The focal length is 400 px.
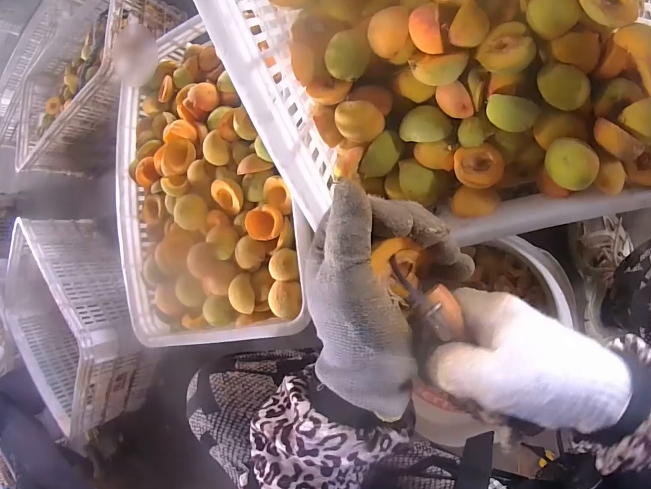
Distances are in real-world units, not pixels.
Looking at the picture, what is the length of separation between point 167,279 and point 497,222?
490mm

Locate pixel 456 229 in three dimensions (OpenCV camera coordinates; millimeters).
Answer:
(115, -14, 343)

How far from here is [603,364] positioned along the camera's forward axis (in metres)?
0.17

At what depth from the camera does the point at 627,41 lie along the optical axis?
0.22 m

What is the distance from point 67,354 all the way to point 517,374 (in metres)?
1.27

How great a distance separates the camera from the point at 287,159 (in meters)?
0.33

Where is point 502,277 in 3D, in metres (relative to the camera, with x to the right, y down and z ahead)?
(0.265, 0.047, 0.561)

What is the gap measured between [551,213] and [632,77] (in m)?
0.16

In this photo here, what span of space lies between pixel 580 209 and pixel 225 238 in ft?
1.39

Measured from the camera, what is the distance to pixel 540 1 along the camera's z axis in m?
0.26

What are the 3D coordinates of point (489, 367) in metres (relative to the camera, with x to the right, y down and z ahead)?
(0.083, 0.063, 0.186)

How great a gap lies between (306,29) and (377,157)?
157 mm

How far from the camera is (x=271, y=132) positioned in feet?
1.03

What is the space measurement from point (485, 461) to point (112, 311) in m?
0.85

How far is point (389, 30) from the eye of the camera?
0.31m

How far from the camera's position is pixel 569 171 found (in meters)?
0.28

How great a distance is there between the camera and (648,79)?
0.23 metres

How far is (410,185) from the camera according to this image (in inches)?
14.75
